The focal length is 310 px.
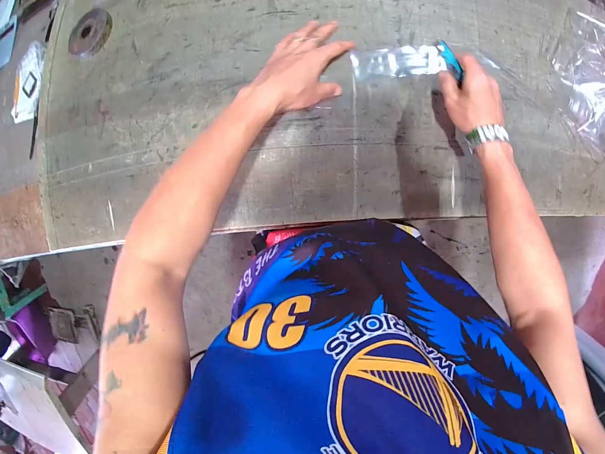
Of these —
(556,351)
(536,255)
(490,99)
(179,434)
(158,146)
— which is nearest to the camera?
(179,434)

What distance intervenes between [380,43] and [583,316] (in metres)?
2.318

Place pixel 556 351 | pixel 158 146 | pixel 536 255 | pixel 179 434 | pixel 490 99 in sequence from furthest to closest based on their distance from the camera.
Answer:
pixel 158 146 → pixel 490 99 → pixel 536 255 → pixel 556 351 → pixel 179 434

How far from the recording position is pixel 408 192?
1.564 ft

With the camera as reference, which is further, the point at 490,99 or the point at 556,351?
the point at 490,99

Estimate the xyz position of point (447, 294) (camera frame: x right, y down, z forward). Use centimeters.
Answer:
(13.8, 6.4, 27.0)

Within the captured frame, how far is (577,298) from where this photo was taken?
1.379 metres

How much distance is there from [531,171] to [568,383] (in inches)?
16.47

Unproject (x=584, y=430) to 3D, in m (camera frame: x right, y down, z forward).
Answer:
(0.233, 0.176, 0.135)

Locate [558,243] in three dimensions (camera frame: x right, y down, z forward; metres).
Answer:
(1.391, 0.062, 1.276)

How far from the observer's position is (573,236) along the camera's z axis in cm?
126.1

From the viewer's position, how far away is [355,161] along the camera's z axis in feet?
1.521

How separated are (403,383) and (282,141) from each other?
0.380 metres

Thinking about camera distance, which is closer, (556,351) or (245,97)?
(556,351)

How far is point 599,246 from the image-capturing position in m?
1.260

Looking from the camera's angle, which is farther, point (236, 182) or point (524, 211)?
point (236, 182)

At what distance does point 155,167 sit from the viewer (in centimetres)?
45.9

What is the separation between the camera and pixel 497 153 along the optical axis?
1.010 feet

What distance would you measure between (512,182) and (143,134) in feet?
1.788

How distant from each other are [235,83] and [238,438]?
0.450 metres

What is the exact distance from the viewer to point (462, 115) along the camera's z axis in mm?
331

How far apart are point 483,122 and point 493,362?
27.9cm

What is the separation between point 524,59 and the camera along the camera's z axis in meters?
0.406
